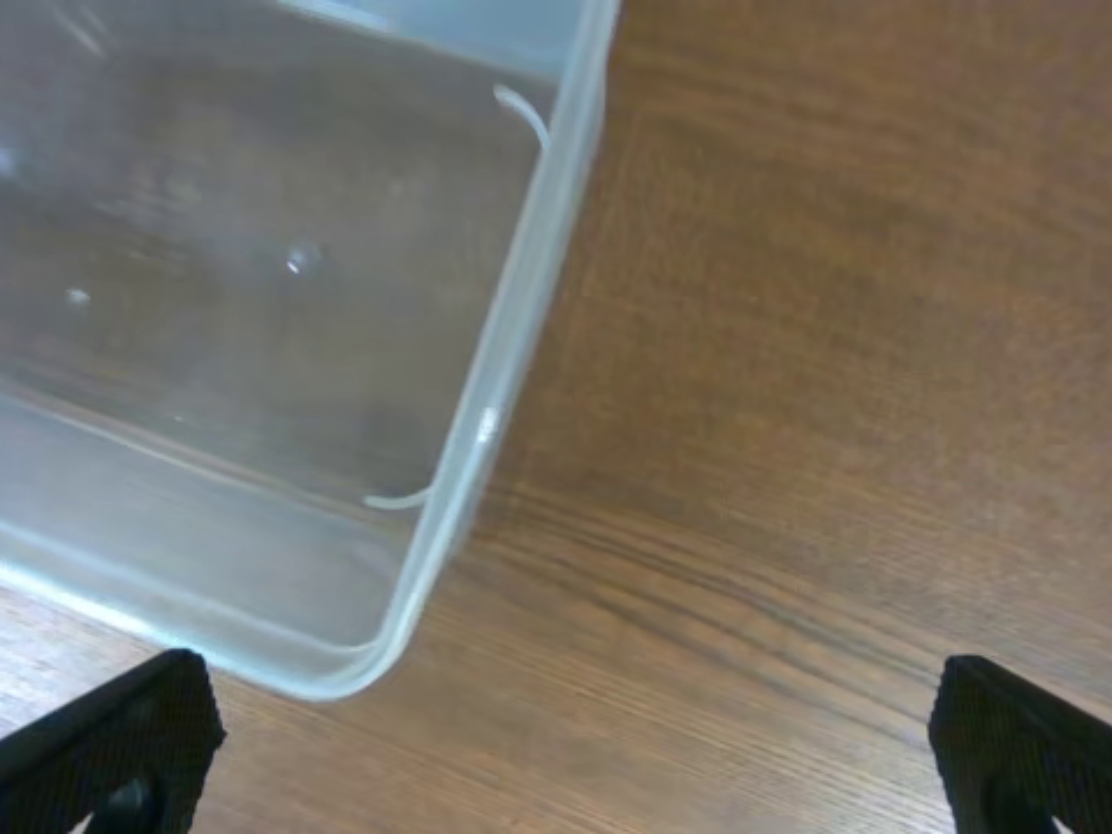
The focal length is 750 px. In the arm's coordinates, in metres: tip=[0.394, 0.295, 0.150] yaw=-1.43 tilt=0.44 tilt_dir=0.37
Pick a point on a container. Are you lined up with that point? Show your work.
Container: at (205, 209)
Where the gripper would land: (617, 516)
Gap right in the image ≈ -0.148 m
Gap up in the image ≈ 0.108 m
Image right, in the arm's axes = (cos(yaw), sin(yaw)) = (cos(-1.43), sin(-1.43)) = (0.140, -0.990)
Image up, in the arm's axes = (-sin(yaw), cos(yaw)) = (0.990, 0.140)
Move = gap right · image right + gap up · image up = -0.148 · (0.140, -0.990) + 0.108 · (0.990, 0.140) = (0.086, 0.162) m
Goal = tip + move = (0.394, 0.295) + (0.086, 0.162) = (0.480, 0.457) m
Length of the move = √(0.086² + 0.162²) = 0.183 m
Lined up (within 0.02 m)? 0.183 ≥ 0.02, so no
